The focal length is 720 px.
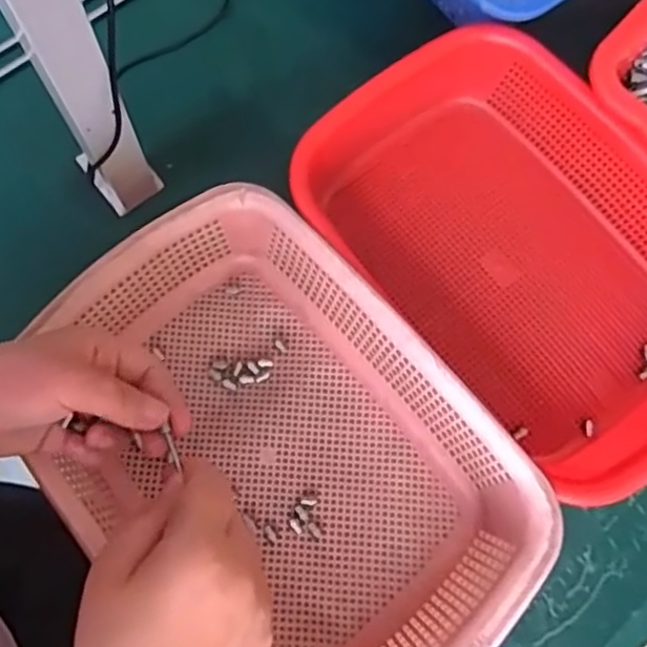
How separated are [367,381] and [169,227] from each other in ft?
0.56

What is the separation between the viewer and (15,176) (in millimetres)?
522

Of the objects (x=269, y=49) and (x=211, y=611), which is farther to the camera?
(x=269, y=49)

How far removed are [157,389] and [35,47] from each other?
34.4 centimetres

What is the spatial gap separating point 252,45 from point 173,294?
0.22m

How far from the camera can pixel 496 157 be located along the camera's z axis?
531 millimetres

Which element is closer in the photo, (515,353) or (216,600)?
(216,600)

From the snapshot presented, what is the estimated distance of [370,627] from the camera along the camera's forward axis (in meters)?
0.46

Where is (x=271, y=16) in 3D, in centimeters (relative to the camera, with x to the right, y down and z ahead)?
(-4.4, -25.8, 57.3)

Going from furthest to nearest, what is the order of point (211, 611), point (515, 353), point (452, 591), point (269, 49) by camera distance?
point (269, 49) → point (515, 353) → point (452, 591) → point (211, 611)

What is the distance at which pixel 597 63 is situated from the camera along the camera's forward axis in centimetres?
46.7

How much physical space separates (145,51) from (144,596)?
16.74 inches

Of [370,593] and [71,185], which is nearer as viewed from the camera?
[370,593]

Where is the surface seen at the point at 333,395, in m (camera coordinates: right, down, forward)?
(0.004, 0.046, 0.498)

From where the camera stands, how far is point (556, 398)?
0.51 meters

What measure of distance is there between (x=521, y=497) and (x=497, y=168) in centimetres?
23.6

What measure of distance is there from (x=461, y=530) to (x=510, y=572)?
6.6 centimetres

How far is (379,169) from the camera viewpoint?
534 mm

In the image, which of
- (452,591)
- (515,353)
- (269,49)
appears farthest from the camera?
(269,49)

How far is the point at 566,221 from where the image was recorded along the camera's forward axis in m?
0.53

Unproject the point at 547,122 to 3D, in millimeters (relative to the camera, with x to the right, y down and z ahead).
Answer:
(159, -147, 520)

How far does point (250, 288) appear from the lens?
19.81 inches

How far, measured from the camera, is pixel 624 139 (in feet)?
1.55
